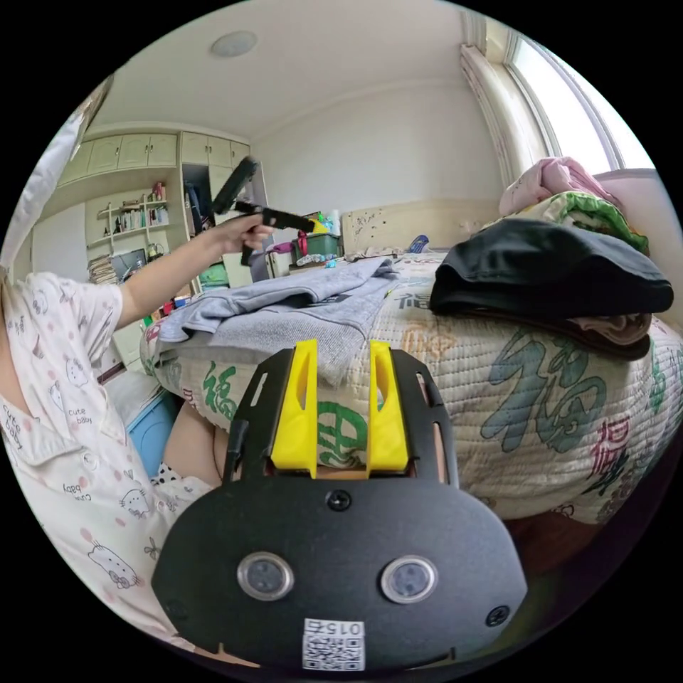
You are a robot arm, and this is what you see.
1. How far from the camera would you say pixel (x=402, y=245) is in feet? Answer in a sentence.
In this image, the depth of pixel (x=402, y=245) is roughly 8.5ft.
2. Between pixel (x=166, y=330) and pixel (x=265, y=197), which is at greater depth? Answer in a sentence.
In this photo, of pixel (x=166, y=330) and pixel (x=265, y=197), the more distant one is pixel (x=265, y=197).
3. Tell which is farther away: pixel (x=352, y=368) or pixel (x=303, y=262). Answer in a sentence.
Between pixel (x=352, y=368) and pixel (x=303, y=262), the greater distance from the camera belongs to pixel (x=303, y=262).
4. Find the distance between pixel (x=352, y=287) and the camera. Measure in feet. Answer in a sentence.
From the lens, pixel (x=352, y=287) is about 1.4ft away.
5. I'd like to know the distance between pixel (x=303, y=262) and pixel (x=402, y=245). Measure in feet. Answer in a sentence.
Measured in 3D, the distance from pixel (x=303, y=262) to pixel (x=402, y=245) is 4.7ft.
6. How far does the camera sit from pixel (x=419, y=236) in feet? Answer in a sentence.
Pixel (x=419, y=236) is at a depth of 8.0ft.
